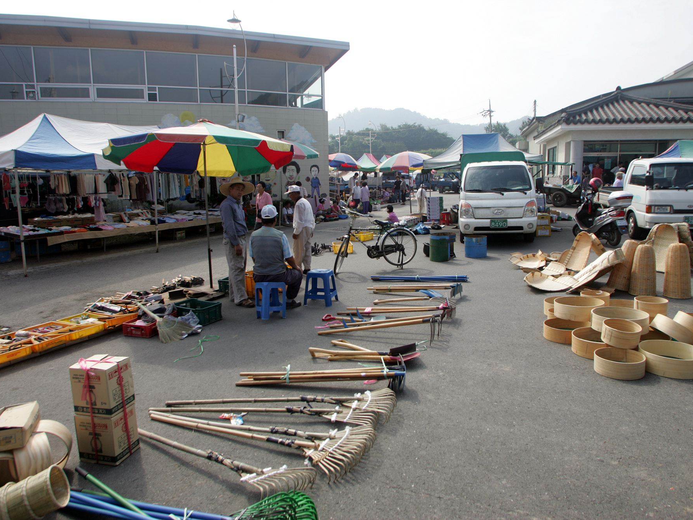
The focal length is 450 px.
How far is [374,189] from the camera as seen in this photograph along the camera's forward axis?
3474 cm

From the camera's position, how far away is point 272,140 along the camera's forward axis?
320 inches

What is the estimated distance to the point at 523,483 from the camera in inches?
107

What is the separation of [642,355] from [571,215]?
636 inches

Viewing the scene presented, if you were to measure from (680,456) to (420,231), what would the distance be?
38.1ft

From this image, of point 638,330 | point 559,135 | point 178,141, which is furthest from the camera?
point 559,135

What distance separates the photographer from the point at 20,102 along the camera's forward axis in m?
17.4

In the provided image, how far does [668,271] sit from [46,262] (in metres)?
12.4

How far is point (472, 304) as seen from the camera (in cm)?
658

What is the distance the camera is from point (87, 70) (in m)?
18.3

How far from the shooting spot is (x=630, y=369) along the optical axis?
155 inches

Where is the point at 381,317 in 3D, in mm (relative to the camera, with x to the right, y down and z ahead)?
(478, 769, 6080)

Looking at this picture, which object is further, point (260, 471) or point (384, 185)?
point (384, 185)

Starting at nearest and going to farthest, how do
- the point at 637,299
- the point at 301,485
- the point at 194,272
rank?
the point at 301,485 < the point at 637,299 < the point at 194,272

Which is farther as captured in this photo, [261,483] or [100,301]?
[100,301]

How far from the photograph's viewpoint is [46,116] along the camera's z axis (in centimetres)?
1104

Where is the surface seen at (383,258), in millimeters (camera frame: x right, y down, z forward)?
(871, -35, 10717)

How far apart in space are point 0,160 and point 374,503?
31.2ft

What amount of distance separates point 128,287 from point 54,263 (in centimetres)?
368

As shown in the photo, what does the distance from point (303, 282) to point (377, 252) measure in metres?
1.65

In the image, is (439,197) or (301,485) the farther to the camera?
(439,197)

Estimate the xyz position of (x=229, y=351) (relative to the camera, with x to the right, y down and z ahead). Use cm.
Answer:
(-130, 102, 511)

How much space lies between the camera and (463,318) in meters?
5.96
